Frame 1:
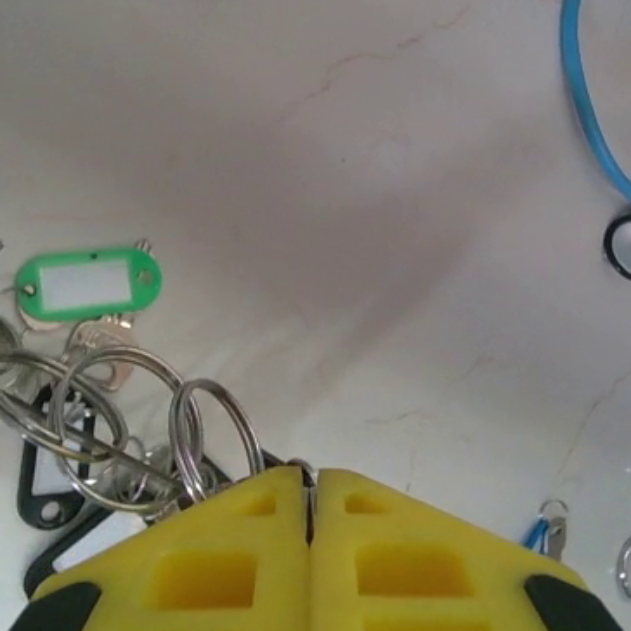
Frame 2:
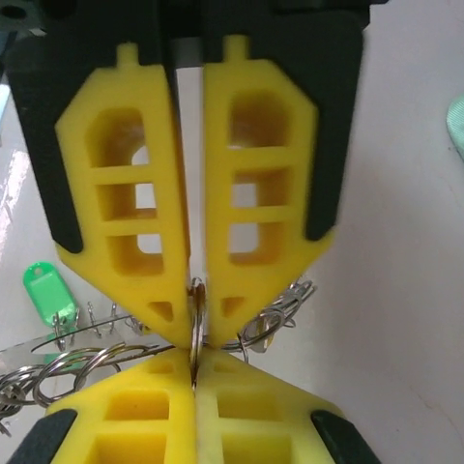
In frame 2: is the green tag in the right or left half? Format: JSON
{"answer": "left"}

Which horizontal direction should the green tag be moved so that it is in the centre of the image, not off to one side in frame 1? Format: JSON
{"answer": "right"}

